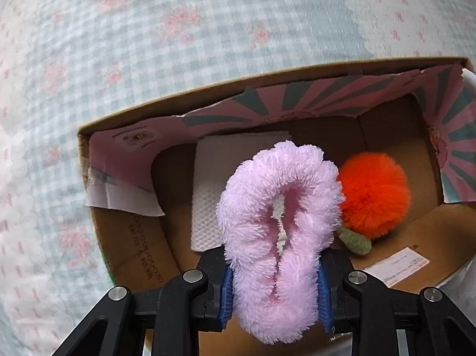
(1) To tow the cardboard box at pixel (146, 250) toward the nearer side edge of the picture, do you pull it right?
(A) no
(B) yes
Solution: (A) no
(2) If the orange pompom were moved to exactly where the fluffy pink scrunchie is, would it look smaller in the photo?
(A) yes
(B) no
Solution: (B) no
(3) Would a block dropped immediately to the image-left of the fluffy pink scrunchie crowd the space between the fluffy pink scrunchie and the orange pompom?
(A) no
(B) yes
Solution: (A) no
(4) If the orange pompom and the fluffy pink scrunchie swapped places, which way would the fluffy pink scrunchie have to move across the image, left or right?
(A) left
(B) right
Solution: (B) right
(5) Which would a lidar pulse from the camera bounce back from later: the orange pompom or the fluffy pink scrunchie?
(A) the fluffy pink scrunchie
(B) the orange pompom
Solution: (B) the orange pompom
